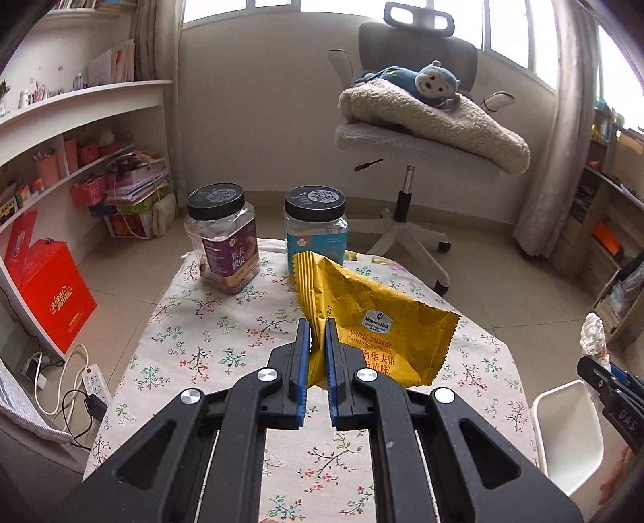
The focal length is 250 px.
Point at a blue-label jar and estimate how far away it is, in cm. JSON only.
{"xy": [316, 224], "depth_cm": 35.1}
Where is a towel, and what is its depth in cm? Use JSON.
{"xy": [461, 126], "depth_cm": 45.6}
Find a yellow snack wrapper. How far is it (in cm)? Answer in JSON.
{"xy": [403, 336], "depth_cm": 15.4}
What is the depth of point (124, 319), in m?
0.632
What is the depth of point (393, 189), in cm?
122.7
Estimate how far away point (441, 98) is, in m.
0.497
